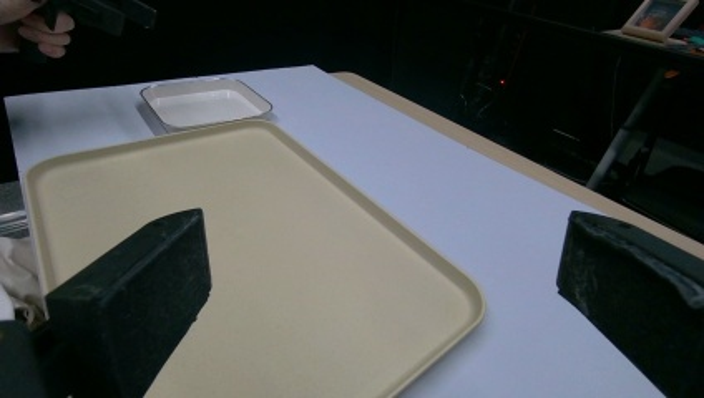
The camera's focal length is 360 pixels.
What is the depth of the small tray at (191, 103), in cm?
50.6
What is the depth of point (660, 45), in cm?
97.9
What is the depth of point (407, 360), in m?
0.24
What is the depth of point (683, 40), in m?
1.03
